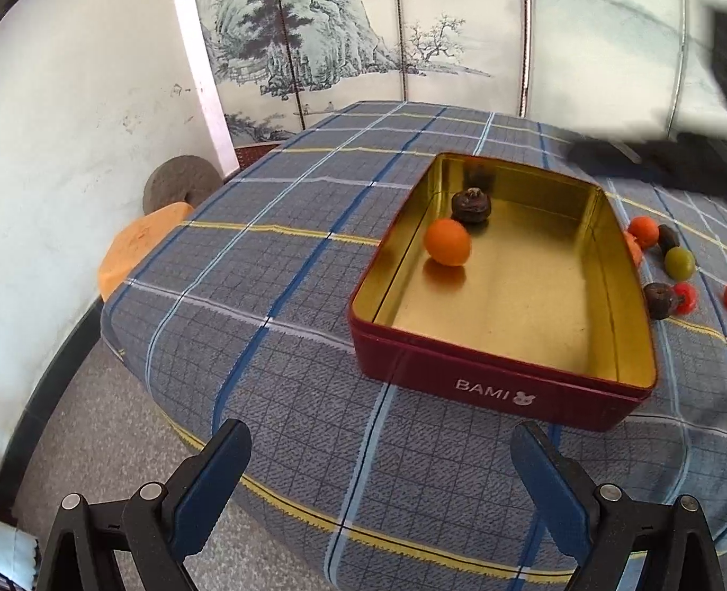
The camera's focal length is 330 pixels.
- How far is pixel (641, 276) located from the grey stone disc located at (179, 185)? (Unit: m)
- About 1.706 meters apart.
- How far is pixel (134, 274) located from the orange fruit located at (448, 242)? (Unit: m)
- About 0.342 meters apart.
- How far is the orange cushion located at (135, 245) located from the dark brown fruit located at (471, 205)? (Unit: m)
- About 0.830 meters apart.
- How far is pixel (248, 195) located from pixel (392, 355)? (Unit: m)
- About 0.329 meters apart.
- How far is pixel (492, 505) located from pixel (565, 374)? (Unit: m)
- About 0.077 meters apart.
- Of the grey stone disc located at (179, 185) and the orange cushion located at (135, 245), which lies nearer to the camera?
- The orange cushion sits closer.
